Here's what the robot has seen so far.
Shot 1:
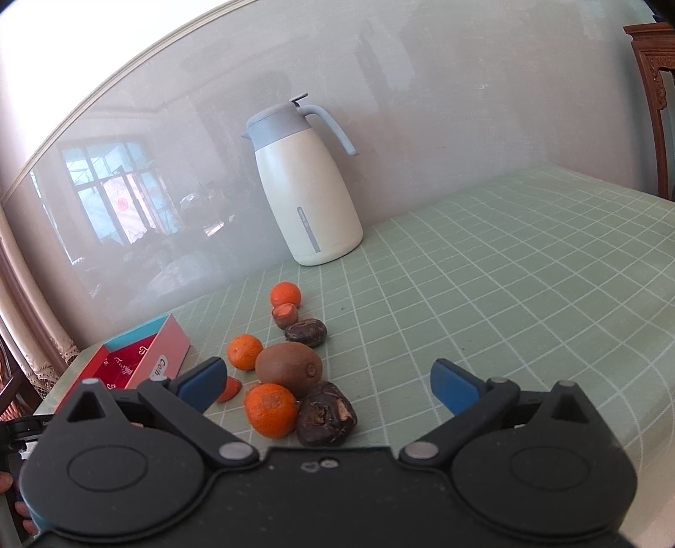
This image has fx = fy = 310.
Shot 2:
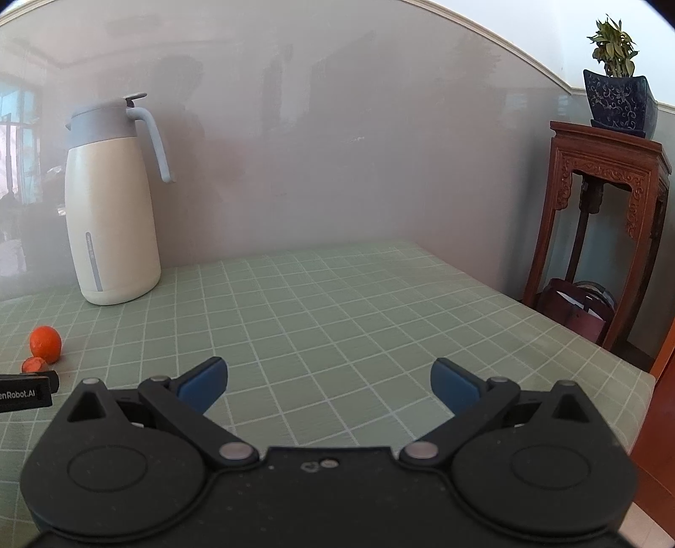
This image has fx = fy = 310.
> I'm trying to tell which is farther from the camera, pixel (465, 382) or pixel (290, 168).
pixel (290, 168)
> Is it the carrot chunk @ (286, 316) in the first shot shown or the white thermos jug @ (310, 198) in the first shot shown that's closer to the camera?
carrot chunk
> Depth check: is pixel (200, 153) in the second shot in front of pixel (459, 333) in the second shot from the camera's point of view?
No
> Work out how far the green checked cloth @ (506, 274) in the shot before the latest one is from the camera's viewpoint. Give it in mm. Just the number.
289
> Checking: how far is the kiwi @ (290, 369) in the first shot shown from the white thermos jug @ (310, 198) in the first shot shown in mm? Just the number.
295
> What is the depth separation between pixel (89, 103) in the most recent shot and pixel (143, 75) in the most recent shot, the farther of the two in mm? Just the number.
93
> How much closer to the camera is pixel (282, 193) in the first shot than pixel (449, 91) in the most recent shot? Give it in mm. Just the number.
105
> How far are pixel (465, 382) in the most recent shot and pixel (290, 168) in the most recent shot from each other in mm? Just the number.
469
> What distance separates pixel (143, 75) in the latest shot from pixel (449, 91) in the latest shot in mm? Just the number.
593
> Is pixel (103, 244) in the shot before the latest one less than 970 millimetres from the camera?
Yes
